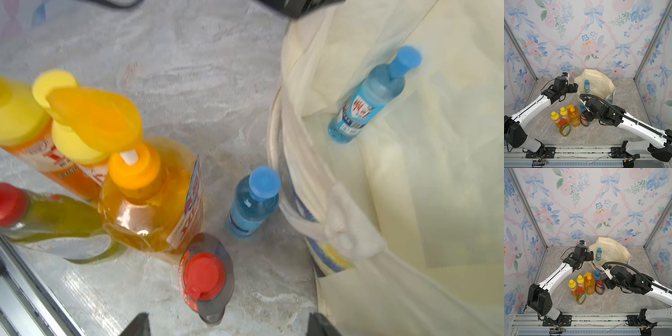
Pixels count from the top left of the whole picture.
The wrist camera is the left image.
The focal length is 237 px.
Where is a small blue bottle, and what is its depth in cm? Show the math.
Position in the image: (373, 95)
Opposite edges: (362, 82), (386, 105)
Apparent size = √((386 - 362)² + (105 - 82)²) = 33 px
Real size ≈ 4.7 cm
Distance from the camera = focal length · real size / apparent size = 237 · 4.7 / 33 = 33.8 cm
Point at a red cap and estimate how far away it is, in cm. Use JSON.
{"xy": [205, 276], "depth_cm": 16.1}
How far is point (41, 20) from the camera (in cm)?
52.4
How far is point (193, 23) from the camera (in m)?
0.52
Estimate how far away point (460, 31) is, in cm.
25.5
